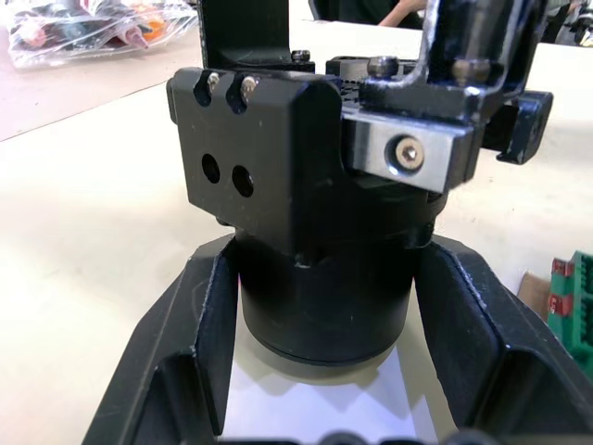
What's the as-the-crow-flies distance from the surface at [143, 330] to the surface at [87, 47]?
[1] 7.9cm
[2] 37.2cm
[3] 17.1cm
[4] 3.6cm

[2] 37.2cm

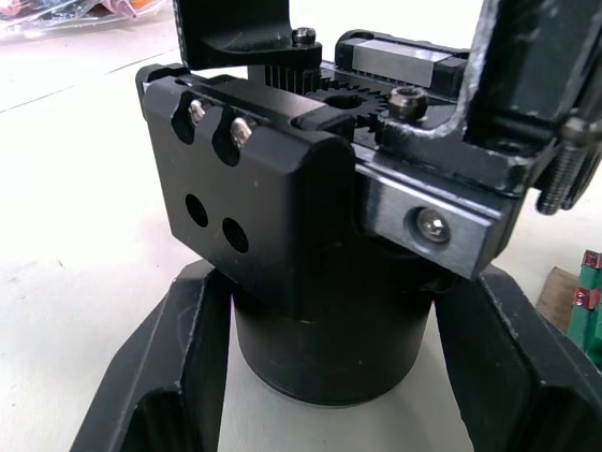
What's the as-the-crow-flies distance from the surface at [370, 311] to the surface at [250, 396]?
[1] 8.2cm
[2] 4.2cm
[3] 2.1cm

[2] 4.2cm

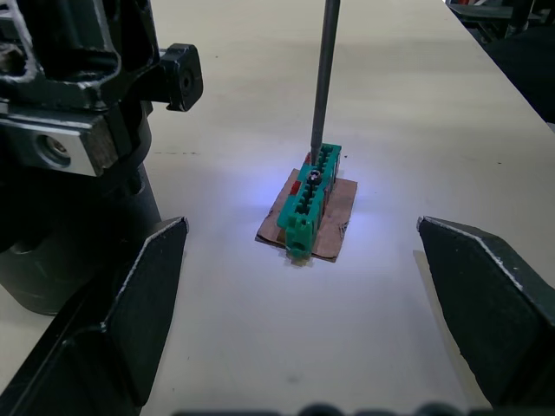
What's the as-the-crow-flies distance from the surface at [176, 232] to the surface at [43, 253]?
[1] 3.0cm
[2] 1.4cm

[1] 3.0cm

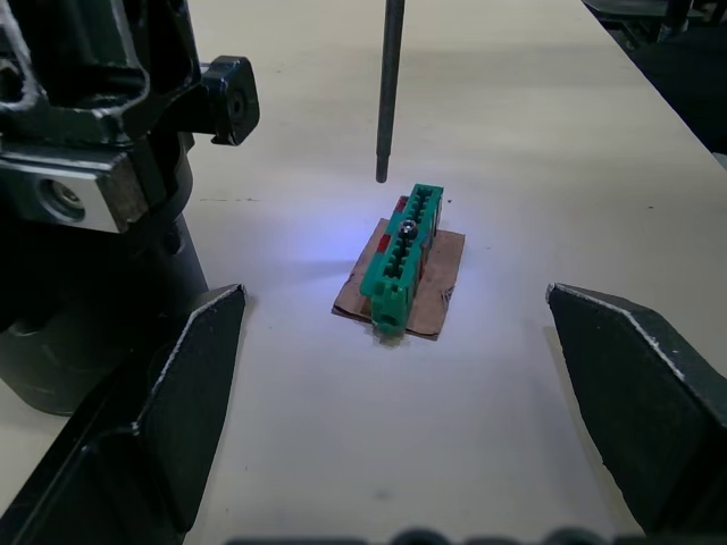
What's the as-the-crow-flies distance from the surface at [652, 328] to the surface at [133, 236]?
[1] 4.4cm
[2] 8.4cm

[2] 8.4cm

